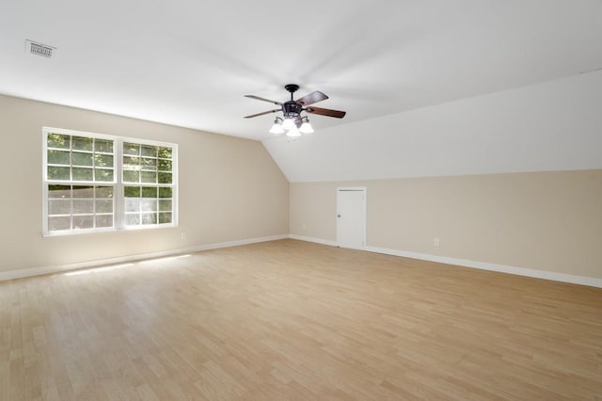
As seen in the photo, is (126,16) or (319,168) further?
(319,168)

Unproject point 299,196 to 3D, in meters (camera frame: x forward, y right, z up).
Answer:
(7.84, -0.04, 0.12)

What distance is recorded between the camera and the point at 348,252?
614cm

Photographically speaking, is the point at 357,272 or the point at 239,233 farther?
the point at 239,233

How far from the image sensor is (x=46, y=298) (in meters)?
3.35

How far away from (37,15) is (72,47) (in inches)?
19.5

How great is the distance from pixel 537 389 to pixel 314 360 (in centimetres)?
150

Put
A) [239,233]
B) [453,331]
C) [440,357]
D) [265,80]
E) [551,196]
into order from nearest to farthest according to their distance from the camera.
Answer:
[440,357]
[453,331]
[265,80]
[551,196]
[239,233]

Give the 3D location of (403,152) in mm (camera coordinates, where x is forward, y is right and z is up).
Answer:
(5254, 1976, 929)

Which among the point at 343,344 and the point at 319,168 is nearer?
the point at 343,344

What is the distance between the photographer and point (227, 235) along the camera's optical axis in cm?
661

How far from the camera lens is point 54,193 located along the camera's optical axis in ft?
14.6

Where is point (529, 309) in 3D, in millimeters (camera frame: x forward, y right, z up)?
(3107, 2588, -1232)

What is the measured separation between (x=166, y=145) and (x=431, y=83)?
494 centimetres

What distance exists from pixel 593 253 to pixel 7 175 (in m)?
8.55

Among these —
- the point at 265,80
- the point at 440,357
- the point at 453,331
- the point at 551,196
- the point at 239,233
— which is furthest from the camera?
the point at 239,233

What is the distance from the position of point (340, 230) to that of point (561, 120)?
4424 mm

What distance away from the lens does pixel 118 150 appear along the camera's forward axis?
16.5 feet

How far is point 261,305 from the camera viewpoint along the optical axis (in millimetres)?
3209

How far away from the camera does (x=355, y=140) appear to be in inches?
221

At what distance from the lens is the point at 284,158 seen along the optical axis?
7.34 m

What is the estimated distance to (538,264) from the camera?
4293 mm

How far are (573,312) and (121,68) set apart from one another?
5.72 metres
